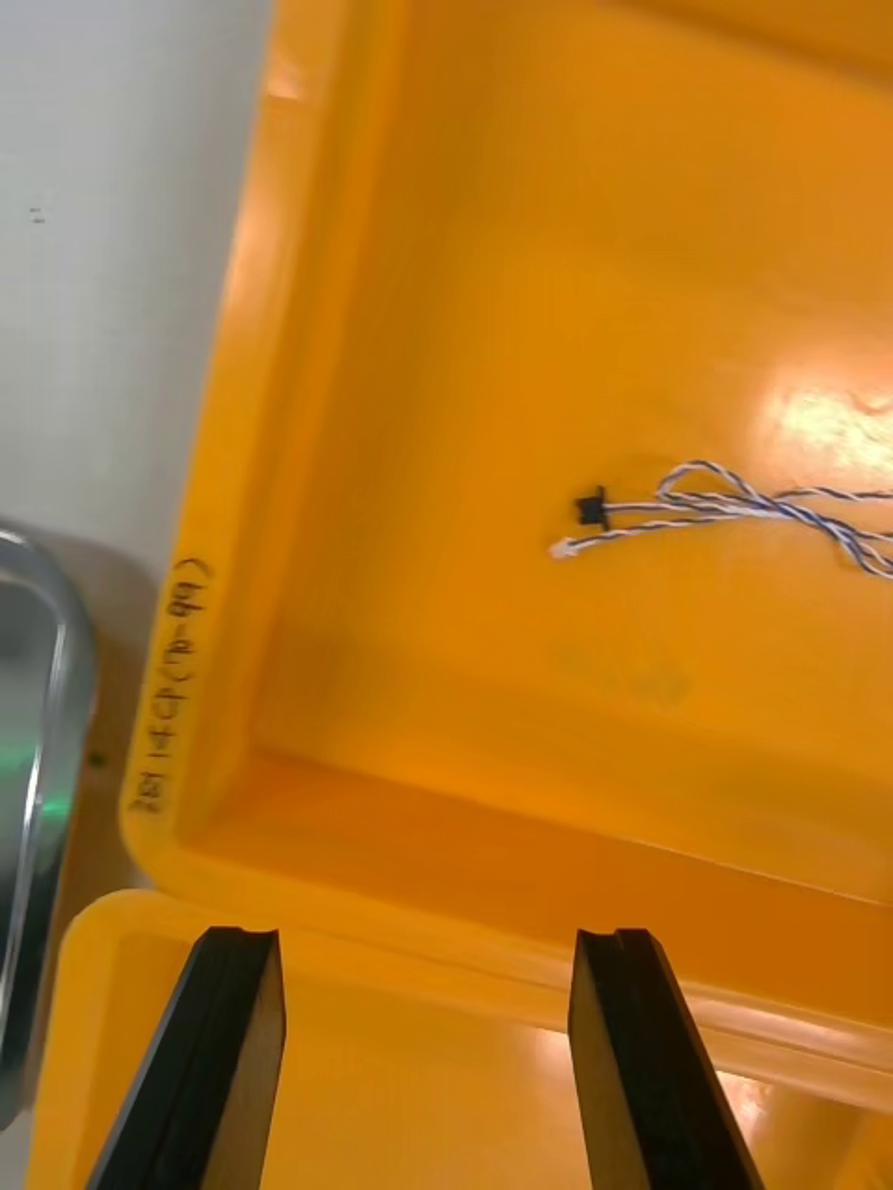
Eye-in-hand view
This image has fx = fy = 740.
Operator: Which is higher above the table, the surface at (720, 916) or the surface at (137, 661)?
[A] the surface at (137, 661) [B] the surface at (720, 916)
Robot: [B]
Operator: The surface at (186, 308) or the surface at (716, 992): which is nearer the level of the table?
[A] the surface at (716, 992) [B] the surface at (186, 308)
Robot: [B]
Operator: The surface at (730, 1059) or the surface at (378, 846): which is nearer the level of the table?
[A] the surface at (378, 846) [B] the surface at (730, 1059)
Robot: [A]
